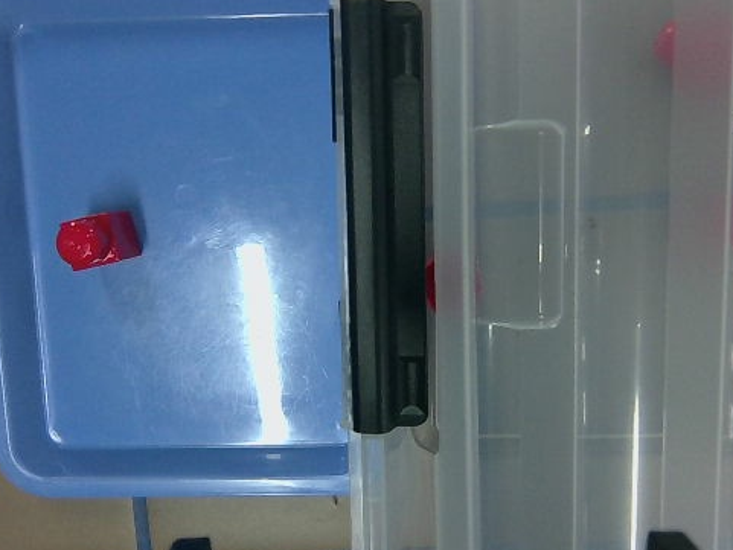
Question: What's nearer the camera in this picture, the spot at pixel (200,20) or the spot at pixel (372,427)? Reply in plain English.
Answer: Looks like the spot at pixel (372,427).

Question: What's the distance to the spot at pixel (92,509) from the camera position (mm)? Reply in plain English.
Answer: Estimated at 489 millimetres.

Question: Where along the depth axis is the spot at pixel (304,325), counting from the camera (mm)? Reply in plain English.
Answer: Estimated at 469 millimetres.

